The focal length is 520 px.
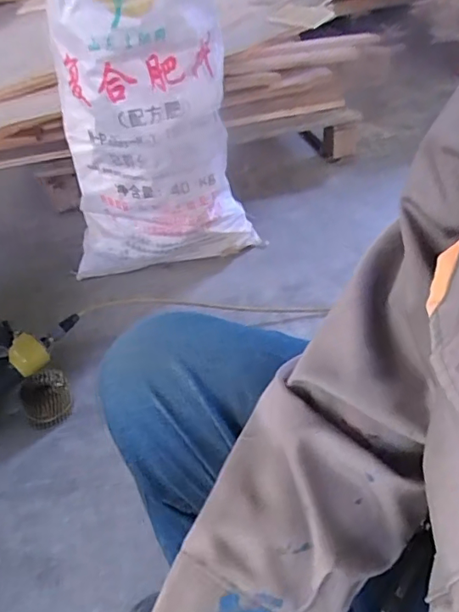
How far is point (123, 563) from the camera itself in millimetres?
790

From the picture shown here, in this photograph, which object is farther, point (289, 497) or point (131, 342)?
point (131, 342)

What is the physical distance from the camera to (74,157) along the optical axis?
3.896 feet

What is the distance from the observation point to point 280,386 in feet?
1.140

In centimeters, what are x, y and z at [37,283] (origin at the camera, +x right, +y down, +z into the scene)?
(-49.9, -5.4, 135.1)

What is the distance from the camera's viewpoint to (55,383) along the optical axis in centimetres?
100.2

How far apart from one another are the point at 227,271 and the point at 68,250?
1.489ft

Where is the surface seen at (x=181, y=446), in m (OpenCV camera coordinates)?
(-0.042, 0.124, 0.446)

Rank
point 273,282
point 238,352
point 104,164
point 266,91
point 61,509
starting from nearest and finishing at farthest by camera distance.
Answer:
point 238,352 < point 61,509 < point 104,164 < point 273,282 < point 266,91

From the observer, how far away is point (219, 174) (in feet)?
4.006

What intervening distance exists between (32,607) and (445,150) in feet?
2.689

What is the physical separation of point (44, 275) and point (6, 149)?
0.329m

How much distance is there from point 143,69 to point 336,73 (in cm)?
78.3

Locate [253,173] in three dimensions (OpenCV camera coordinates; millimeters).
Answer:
(72, -410, 1697)

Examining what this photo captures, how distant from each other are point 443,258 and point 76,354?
0.927m

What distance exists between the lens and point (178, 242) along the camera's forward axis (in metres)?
1.230

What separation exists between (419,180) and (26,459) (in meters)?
0.876

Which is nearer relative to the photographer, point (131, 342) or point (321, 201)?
point (131, 342)

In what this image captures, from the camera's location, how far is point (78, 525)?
33.27 inches

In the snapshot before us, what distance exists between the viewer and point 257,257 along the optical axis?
1.381 meters

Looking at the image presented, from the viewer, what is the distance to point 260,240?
4.589ft

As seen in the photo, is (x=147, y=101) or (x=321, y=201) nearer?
(x=147, y=101)

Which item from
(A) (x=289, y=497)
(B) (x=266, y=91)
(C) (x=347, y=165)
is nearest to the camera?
(A) (x=289, y=497)
